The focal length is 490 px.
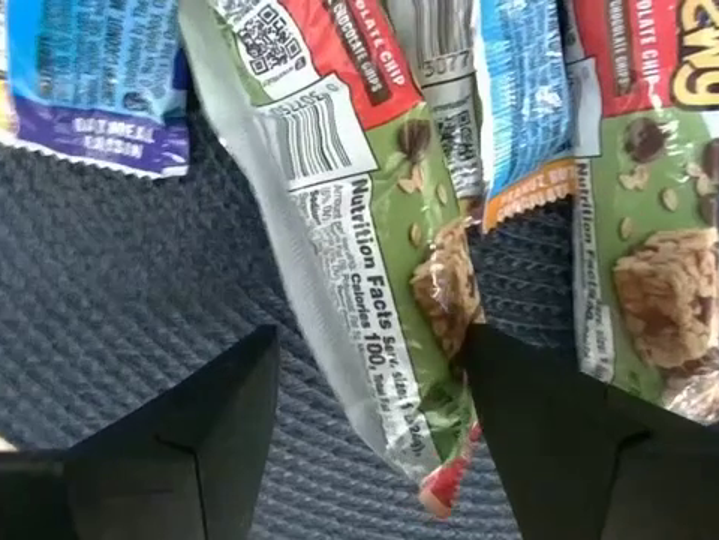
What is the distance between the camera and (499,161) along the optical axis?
97mm

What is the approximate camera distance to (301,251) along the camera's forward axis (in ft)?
0.323

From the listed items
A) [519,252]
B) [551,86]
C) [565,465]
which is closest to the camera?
[565,465]

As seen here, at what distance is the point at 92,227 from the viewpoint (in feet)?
0.350

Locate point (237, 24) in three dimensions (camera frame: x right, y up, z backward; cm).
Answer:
(-2.0, 4.1, -8.0)

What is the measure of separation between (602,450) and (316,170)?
0.062 metres

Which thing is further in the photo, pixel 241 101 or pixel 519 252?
pixel 519 252

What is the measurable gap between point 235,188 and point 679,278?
0.092m

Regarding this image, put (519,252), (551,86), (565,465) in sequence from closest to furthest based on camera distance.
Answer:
(565,465), (551,86), (519,252)

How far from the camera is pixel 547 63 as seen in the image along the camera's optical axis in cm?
9.2

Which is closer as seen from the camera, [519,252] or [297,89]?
[297,89]

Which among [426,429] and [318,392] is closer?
[426,429]

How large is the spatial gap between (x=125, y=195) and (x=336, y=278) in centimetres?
5.1

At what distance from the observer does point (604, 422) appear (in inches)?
2.60

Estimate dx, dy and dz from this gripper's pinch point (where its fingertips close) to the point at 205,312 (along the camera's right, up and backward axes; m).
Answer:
(-0.041, 0.007, -0.003)

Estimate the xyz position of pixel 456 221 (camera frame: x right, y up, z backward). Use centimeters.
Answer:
(1.8, 0.9, -9.3)

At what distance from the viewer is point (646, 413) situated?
0.069 metres

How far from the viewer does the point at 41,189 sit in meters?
0.102

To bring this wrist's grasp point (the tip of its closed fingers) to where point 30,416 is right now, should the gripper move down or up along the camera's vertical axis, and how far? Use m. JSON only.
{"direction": "down", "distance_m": 0.018}

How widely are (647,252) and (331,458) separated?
3.47 inches

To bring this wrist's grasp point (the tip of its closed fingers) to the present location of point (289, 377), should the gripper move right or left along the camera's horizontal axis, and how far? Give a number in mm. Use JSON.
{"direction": "left", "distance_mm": 22}

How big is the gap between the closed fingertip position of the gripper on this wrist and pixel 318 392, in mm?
24

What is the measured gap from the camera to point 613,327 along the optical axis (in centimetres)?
10.8

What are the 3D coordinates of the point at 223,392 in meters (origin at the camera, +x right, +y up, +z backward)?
(-0.020, -0.018, -0.071)

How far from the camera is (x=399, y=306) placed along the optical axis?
94 millimetres

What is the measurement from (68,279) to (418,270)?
0.078 metres

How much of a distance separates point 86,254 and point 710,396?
0.139m
